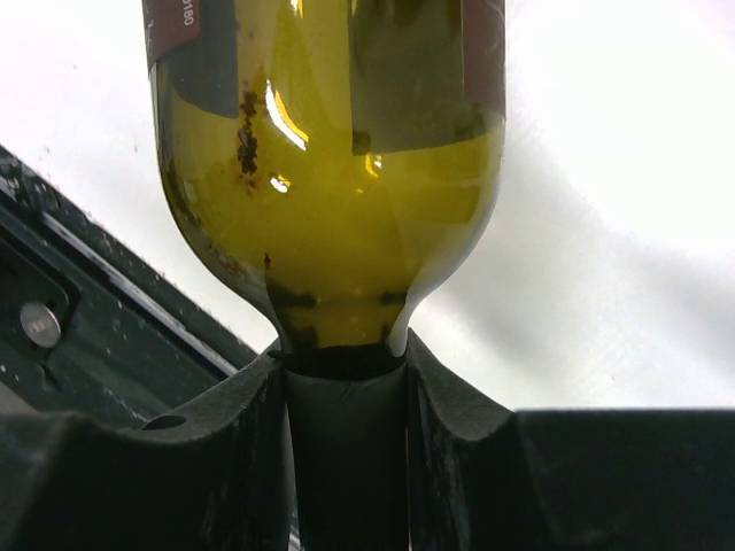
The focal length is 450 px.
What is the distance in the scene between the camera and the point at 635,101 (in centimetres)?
17.9

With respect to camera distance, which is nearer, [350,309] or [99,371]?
[350,309]

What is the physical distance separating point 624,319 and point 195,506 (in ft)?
0.675

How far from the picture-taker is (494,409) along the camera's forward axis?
8.3cm

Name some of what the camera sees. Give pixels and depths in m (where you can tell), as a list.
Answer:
- olive-green glass wine bottle [333, 207]
- dark label [185, 29]: 0.080 m

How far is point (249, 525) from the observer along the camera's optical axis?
76mm

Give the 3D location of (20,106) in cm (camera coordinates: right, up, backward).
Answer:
(-19.5, 9.6, -24.8)

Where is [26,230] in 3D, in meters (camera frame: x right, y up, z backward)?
(-0.211, 0.029, -0.273)

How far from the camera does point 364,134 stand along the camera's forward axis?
0.259 feet

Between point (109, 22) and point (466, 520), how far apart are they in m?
0.267

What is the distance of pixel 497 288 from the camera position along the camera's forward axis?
0.710 ft

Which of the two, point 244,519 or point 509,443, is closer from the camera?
point 509,443

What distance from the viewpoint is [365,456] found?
0.336 feet

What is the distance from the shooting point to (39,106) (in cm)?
24.5

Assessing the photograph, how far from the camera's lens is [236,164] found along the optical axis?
0.082m

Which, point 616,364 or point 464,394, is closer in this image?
point 464,394

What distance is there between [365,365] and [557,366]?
0.156 m
